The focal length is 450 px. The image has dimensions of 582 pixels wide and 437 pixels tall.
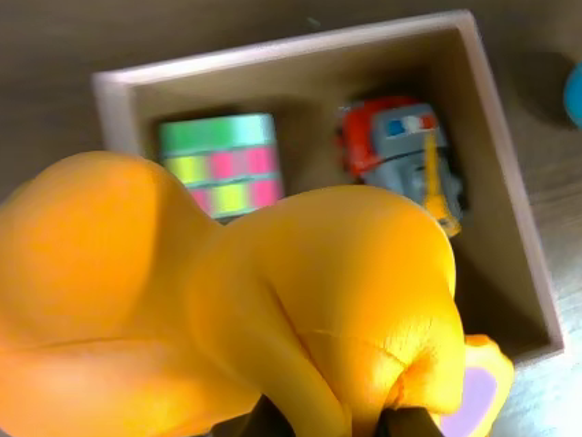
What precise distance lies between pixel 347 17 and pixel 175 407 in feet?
1.01

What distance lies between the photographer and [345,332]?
0.224 feet

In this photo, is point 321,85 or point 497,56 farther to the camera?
point 497,56

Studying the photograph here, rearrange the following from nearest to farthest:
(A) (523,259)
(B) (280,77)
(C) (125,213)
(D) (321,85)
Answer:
1. (C) (125,213)
2. (A) (523,259)
3. (B) (280,77)
4. (D) (321,85)

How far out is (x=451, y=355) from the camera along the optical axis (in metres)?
0.07

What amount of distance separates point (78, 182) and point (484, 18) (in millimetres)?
343

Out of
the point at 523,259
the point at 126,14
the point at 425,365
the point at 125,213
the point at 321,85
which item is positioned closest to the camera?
the point at 425,365

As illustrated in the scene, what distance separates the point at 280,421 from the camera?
65mm

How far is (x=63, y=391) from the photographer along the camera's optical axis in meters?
0.09

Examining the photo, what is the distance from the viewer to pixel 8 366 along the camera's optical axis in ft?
0.29

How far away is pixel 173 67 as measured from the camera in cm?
21.5

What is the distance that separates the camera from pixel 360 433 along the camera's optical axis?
2.64 inches

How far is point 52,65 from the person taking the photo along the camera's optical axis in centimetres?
31.3

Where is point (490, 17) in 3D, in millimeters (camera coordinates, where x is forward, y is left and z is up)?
(334, -159, 161)

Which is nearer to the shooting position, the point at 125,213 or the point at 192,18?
the point at 125,213

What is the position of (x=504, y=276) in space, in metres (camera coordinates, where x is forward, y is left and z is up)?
(0.246, -0.124, -0.033)

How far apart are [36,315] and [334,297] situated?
5.7 cm

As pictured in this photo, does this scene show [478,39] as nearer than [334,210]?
No

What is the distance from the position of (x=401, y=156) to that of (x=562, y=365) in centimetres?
21.2

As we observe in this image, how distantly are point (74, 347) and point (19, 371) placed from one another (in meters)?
0.01

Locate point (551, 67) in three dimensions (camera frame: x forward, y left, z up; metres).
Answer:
(0.333, -0.209, 0.122)

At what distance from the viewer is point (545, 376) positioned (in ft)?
1.02

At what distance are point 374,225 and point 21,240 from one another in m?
0.07
